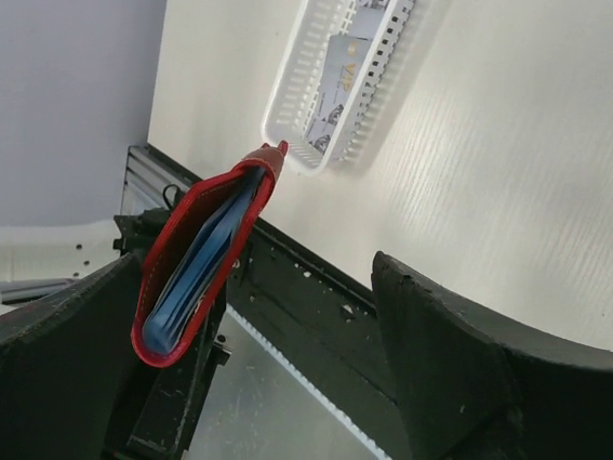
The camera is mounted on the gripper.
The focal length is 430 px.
Does hugging the right side of the frame give less or more clearance from the red wallet than hugging the left side? more
Dragging the red wallet to the right in the image: toward the centre or away from the centre? toward the centre
